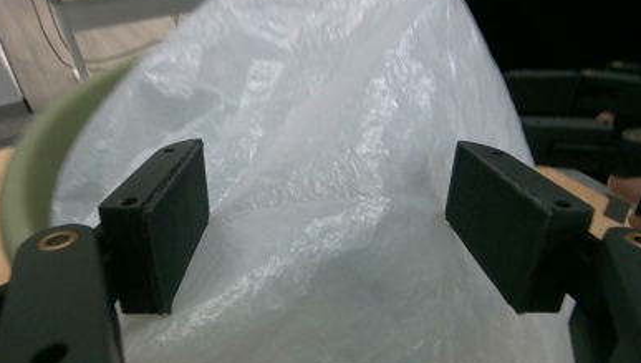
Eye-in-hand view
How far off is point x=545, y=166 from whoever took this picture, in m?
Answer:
0.176 m
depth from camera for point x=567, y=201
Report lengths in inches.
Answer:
3.0 in
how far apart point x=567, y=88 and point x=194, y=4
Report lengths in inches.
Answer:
77.7 in
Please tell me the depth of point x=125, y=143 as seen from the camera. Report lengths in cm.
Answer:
15.6 cm
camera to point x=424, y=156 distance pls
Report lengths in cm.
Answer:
13.3 cm
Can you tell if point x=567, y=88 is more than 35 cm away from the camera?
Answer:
no
